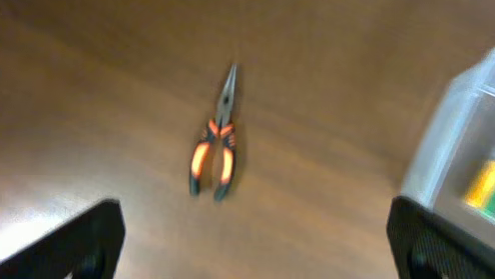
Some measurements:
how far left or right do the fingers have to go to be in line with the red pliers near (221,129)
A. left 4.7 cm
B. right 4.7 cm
A. left 4.7 cm

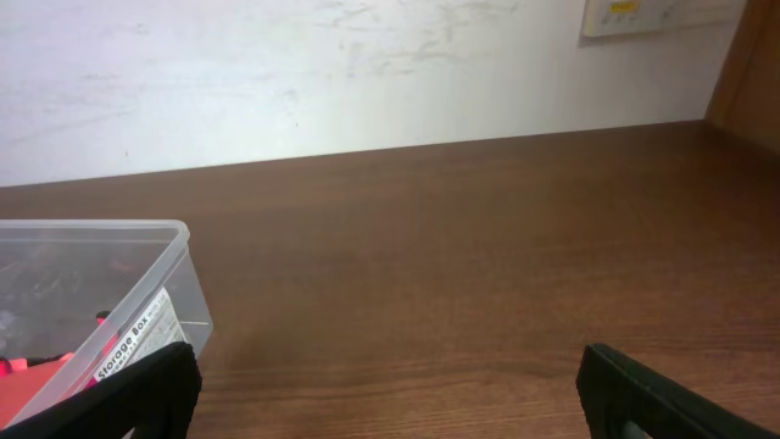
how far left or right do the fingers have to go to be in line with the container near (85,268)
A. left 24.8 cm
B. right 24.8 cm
A. left 24.8 cm

